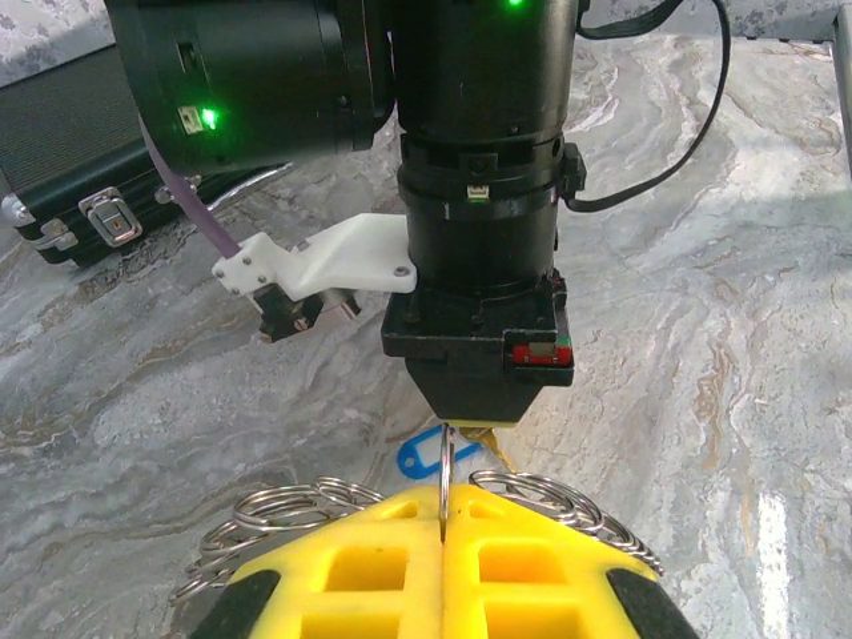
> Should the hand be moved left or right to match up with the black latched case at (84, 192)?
left
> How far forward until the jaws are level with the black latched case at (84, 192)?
approx. 27.6 cm
